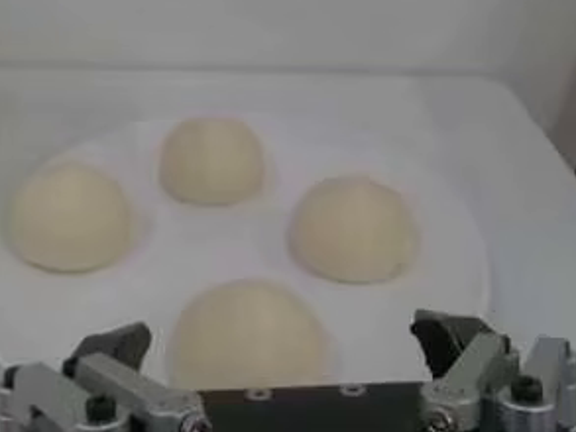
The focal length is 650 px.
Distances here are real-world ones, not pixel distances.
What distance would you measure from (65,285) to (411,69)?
46.3 centimetres

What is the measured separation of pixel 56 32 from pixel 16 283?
0.373 metres

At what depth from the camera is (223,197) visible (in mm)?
480

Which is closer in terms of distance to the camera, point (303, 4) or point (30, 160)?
point (30, 160)

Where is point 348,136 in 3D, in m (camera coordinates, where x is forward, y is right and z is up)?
(0.560, 0.051, 0.069)

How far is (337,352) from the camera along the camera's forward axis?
14.41 inches

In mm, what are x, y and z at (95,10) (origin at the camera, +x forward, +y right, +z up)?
(649, -200, 213)

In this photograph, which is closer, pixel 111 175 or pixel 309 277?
pixel 309 277

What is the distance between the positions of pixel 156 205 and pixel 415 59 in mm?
365

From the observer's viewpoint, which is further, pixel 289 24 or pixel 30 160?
pixel 289 24

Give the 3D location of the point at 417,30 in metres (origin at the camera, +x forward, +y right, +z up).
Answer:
(0.679, 0.135, 0.195)

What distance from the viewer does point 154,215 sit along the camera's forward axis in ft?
1.511

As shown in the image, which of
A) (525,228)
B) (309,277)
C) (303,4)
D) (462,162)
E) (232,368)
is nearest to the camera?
(232,368)

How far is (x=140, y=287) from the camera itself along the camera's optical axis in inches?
15.64

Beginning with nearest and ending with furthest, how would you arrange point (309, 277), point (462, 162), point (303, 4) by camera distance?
1. point (309, 277)
2. point (462, 162)
3. point (303, 4)

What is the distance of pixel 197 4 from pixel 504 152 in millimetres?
333

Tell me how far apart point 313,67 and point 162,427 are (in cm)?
59.4

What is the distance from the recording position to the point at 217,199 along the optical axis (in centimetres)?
47.9

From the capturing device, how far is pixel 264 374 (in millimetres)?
335

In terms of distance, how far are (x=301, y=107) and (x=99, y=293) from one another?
1.034 ft

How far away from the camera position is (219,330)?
1.151 feet

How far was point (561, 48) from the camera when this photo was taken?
0.699 metres

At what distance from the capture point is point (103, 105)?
61.5 centimetres
